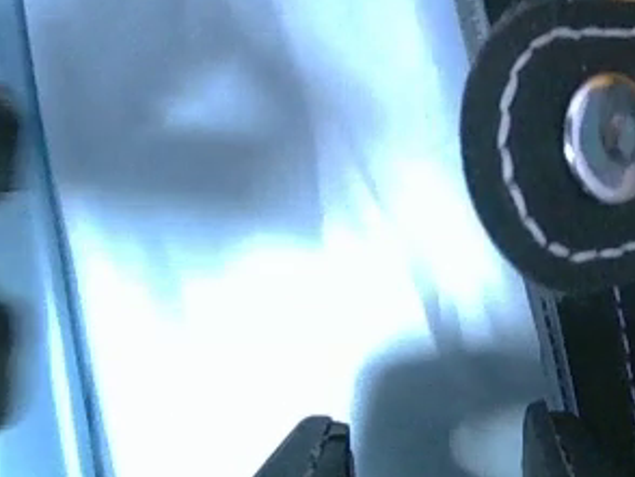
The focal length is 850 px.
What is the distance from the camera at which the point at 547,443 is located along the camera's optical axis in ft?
0.28

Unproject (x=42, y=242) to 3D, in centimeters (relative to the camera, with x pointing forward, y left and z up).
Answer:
(11.6, 3.5, 0.0)

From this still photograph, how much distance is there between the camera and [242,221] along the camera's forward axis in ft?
0.35

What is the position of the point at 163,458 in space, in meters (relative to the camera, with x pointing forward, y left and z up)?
(0.114, 0.019, -0.028)

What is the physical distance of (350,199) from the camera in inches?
3.95

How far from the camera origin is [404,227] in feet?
0.32

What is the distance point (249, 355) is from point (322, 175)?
0.02 m

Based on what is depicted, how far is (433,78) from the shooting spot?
9.3 centimetres

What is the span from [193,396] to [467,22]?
58mm

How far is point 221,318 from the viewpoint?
0.11 metres

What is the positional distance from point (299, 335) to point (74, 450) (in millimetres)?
35

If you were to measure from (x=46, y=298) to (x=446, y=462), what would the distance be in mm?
55

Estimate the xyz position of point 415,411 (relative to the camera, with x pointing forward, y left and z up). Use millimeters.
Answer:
(100, -12, -20)

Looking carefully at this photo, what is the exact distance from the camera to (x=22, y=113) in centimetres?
11.6

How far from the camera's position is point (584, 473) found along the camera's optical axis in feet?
0.25

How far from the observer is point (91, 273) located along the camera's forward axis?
0.12 meters
